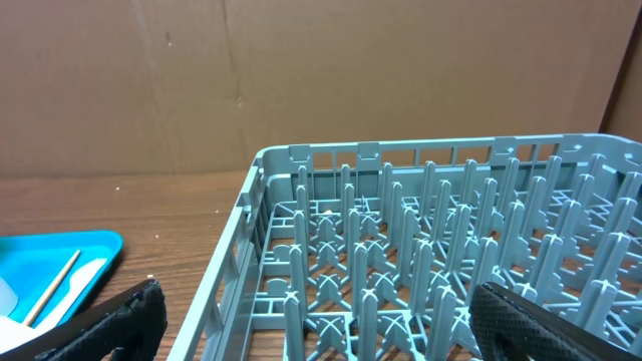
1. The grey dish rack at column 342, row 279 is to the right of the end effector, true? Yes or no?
Yes.
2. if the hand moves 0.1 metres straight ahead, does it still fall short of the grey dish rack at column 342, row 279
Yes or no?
Yes.
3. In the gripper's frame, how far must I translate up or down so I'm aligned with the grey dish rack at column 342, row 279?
Down by 0.167 metres.
